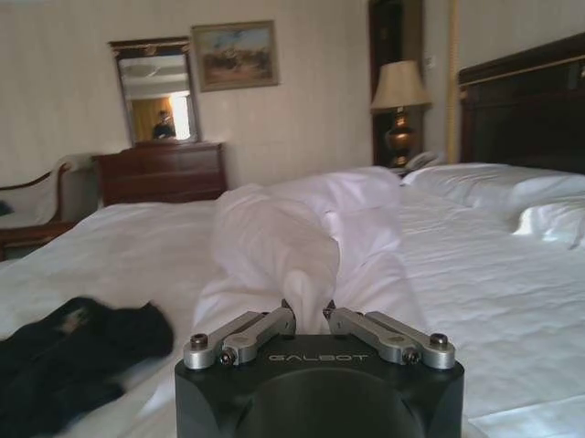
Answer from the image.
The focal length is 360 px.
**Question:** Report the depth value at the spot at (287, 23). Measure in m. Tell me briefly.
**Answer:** The spot at (287, 23) lies at roughly 3.442 metres from the camera.

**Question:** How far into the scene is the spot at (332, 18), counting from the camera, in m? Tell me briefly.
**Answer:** The estimated depth of the spot at (332, 18) from the camera is 3.478 metres.

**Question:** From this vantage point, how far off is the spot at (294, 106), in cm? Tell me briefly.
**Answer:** Measured from the camera, the spot at (294, 106) is 363.4 centimetres away.

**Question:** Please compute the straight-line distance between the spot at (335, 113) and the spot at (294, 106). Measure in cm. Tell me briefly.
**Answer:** The real-world distance between the spot at (335, 113) and the spot at (294, 106) is approximately 43.4 centimetres.

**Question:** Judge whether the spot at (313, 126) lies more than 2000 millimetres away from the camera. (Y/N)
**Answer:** Y

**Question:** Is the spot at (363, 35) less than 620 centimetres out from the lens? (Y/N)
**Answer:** Y

